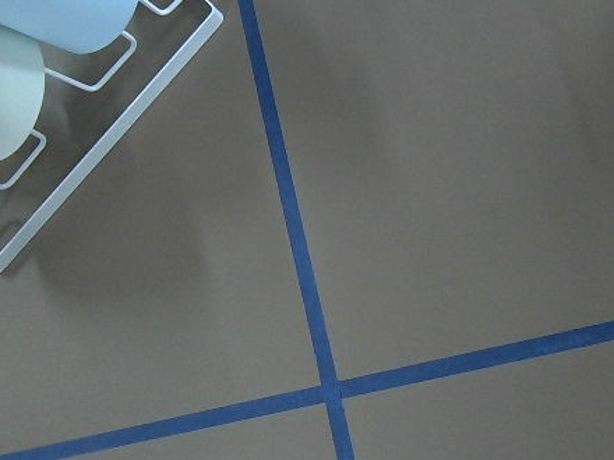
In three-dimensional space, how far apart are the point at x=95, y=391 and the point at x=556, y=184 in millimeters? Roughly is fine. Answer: 301
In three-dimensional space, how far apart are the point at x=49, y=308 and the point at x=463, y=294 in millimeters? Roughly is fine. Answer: 261
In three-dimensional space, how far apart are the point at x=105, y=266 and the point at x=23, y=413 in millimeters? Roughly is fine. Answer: 108
